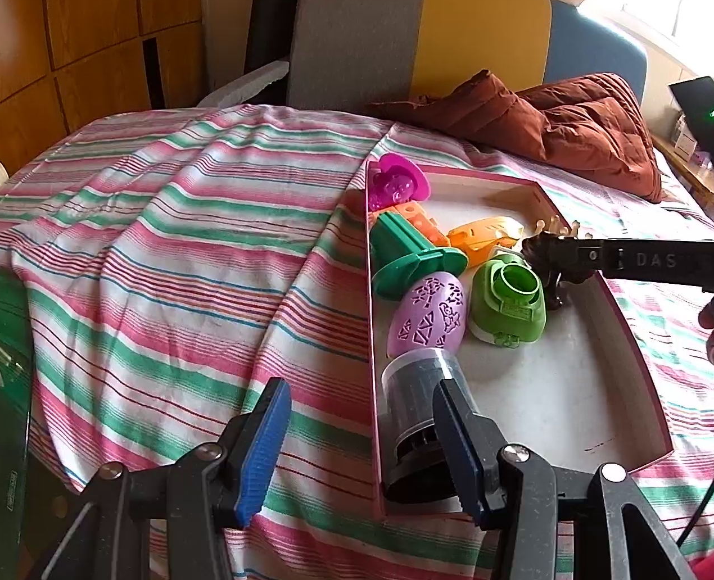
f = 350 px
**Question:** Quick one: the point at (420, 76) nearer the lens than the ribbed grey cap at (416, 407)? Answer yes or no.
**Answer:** No

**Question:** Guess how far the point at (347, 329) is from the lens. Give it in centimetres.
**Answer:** 22.2 centimetres

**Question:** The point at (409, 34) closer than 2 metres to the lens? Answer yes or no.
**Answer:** Yes

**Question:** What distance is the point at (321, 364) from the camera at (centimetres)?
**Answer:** 20.3 centimetres

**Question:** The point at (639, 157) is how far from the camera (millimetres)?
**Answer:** 428 millimetres

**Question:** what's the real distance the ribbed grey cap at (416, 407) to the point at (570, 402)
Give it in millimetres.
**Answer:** 124 millimetres

